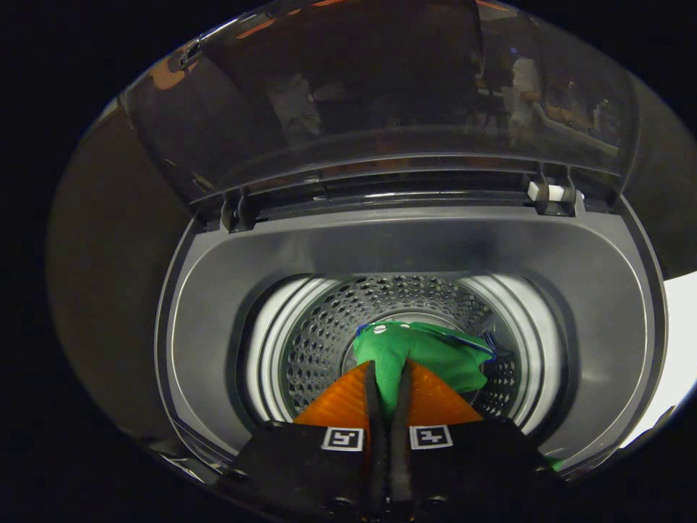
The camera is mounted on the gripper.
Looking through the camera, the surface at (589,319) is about 89 millimetres away.
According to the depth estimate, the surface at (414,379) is 104 millimetres from the camera.
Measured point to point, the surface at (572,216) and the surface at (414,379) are 138 millimetres apart.
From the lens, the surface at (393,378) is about 108 millimetres away.
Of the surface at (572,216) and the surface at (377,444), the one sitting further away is the surface at (572,216).
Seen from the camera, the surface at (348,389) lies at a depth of 100 millimetres.
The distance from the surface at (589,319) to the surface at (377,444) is 154 millimetres.
